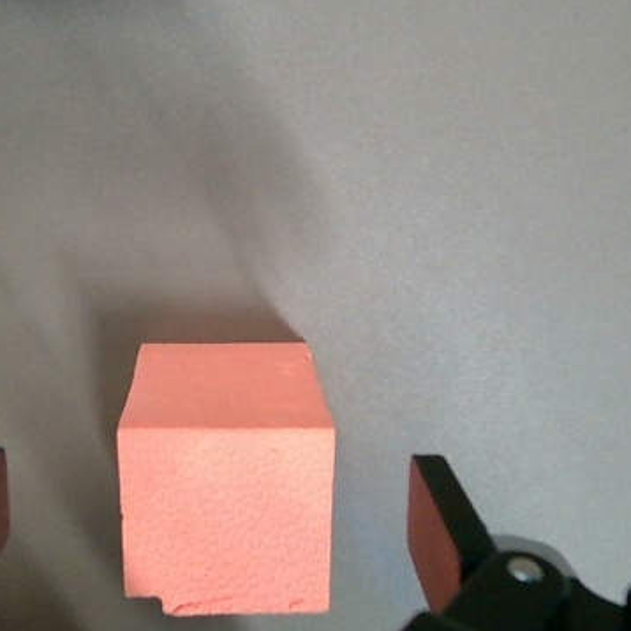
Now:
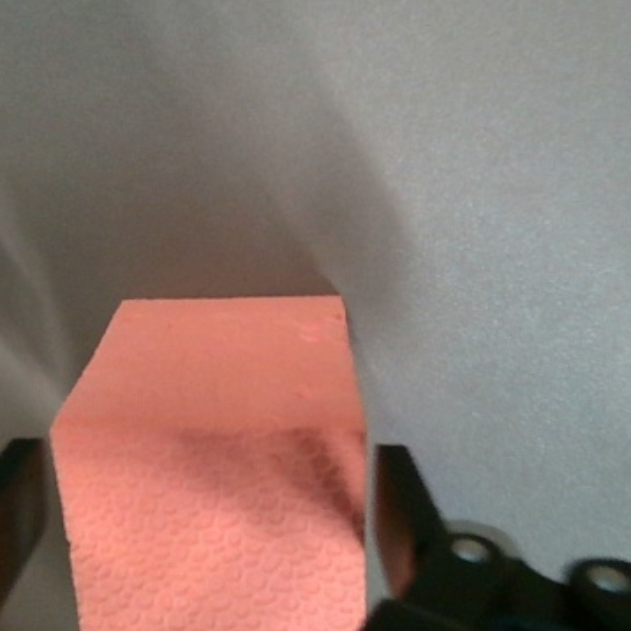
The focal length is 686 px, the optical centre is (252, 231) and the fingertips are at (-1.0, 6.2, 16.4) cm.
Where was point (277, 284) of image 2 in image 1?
[258, 334]
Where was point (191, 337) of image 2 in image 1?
[200, 371]
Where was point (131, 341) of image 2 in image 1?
[157, 372]
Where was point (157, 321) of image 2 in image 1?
[173, 359]
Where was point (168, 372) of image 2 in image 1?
[190, 395]
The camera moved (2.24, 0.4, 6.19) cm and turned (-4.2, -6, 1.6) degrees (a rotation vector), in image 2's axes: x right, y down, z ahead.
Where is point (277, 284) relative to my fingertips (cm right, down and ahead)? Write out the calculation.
In image 1: (258, 334)
Lens distortion: small
Without the rotation = (258, 334) rotated by (4.2, 6, -1.6) degrees = (332, 282)
Parallax in x = 332 - 277 = 55 px
Pixels from centre = 332 - 252 = 80 px
Depth = (focal length * move right - pixels from centre * move ahead) / parallax = (686 * 2.24 - 80 * 6.19) / 55 = (1536.64 - 495.2) / 55 = 1041.44 / 55 = 18.9 cm
Right of the camera = (x - centre x) * depth / focal length = (277 - 252) * 18.9 / 686 = 0.7 cm
Down from the camera = (y - centre y) * depth / focal length = (284 - 231) * 18.9 / 686 = 1.5 cm
From the fingertips = (right, down, depth) - fingertips = (0.7, 1.5, 18.9) - (-1.0, 6.2, 16.4) = (1.7, -4.7, 2.5) cm
Is that point where the fingertips would close? no
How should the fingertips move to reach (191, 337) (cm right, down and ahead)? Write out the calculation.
In image 1: (200, 371)
Lens distortion: small
Without the rotation = (200, 371) rotated by (4.2, 6, -1.6) degrees = (275, 319)
Parallax in x = 275 - 191 = 84 px
Pixels from centre = 275 - 252 = 23 px
Depth = (focal length * move right - pixels from centre * move ahead) / parallax = (686 * 2.24 - 23 * 6.19) / 84 = (1536.64 - 142.37) / 84 = 1394.27 / 84 = 16.6 cm
Right of the camera = (x - centre x) * depth / focal length = (191 - 252) * 16.6 / 686 = -1.5 cm
Down from the camera = (y - centre y) * depth / focal length = (337 - 231) * 16.6 / 686 = 2.6 cm
From the fingertips = (right, down, depth) - fingertips = (-1.5, 2.6, 16.6) - (-1.0, 6.2, 16.4) = (-0.5, -3.6, 0.2) cm
Is that point where the fingertips would close? no
